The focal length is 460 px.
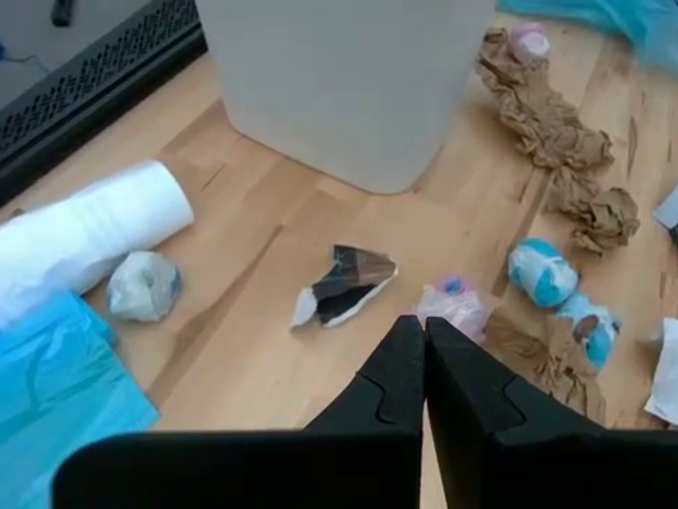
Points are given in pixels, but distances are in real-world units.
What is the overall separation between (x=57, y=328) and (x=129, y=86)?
0.756 feet

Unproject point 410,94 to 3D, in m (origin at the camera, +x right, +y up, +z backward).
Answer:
(0.046, 0.101, -0.286)

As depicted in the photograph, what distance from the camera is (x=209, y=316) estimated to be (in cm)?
32.6

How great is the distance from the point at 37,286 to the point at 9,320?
0.081 feet

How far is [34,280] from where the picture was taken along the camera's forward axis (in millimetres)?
298

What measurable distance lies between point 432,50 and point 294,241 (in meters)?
0.173

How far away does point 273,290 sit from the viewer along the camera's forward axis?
1.110 ft

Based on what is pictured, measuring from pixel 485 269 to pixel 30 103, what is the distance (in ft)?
2.507

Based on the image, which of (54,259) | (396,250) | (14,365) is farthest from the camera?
(396,250)

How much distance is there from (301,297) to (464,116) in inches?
10.06

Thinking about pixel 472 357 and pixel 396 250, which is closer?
pixel 472 357

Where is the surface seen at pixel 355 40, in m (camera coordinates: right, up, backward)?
(0.010, 0.126, -0.270)

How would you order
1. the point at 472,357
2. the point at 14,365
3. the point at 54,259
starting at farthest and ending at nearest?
the point at 54,259
the point at 14,365
the point at 472,357

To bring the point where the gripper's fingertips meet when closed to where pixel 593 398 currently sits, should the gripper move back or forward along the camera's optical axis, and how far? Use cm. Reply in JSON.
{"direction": "forward", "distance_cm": 14.4}

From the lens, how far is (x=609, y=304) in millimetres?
346

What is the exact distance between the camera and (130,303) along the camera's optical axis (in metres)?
0.302

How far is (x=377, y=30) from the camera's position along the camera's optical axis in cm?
25.7

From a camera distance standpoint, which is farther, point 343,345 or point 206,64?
point 206,64

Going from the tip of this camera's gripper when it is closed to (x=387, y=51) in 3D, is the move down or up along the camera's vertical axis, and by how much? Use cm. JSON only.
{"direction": "up", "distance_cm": 13.9}

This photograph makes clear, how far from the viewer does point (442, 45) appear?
9.96 inches

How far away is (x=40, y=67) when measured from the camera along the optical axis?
1688 millimetres

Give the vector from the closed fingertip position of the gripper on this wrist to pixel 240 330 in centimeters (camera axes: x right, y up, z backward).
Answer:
(-8.7, -3.2, -21.4)

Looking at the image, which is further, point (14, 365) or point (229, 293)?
point (229, 293)

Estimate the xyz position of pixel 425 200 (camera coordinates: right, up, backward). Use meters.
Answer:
(0.075, 0.047, -0.389)

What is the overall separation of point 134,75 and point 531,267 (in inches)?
14.70

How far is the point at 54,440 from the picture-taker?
26.9 centimetres

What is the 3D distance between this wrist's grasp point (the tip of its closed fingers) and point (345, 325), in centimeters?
22.2
